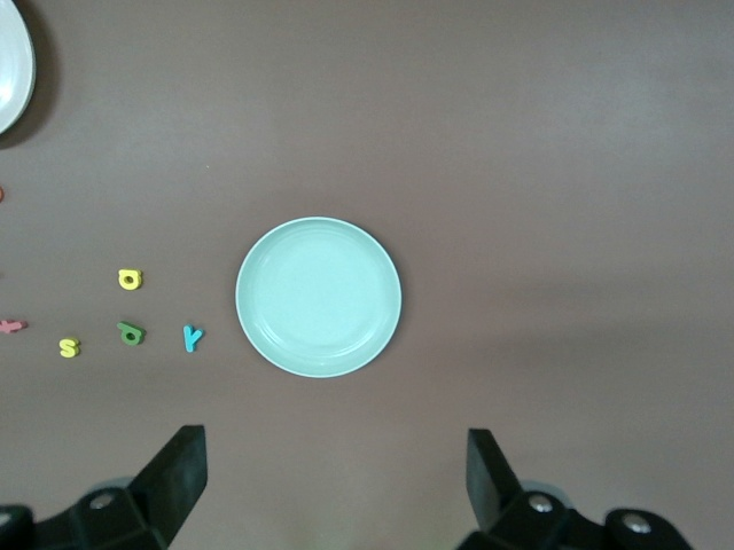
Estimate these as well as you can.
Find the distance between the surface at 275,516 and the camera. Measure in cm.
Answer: 62.0 cm from the camera.
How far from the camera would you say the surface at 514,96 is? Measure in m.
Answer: 0.512 m.
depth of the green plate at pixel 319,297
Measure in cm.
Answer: 55.5 cm, roughly.
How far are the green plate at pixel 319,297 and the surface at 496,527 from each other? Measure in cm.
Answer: Around 46.7 cm.
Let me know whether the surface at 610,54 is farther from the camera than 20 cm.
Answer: Yes.
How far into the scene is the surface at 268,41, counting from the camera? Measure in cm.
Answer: Looks like 50.2 cm.
